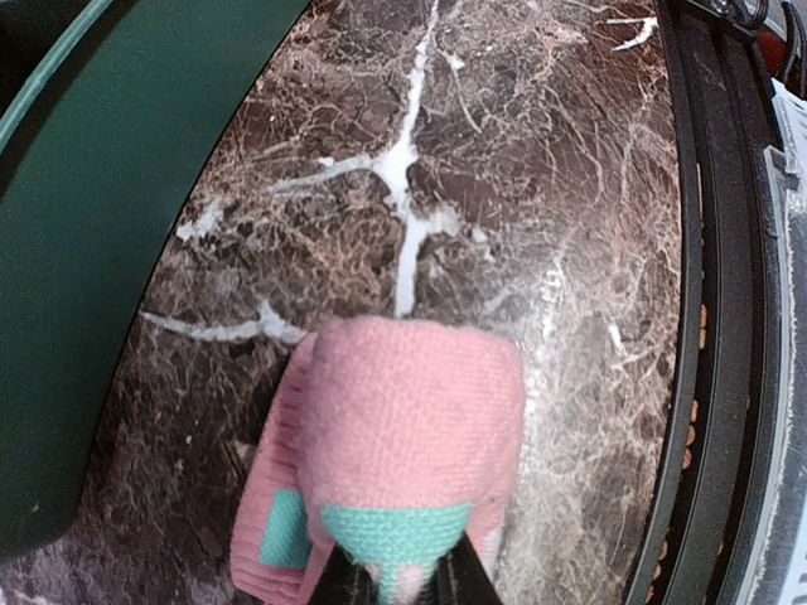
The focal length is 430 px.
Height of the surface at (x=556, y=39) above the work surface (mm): 0
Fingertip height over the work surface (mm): 27
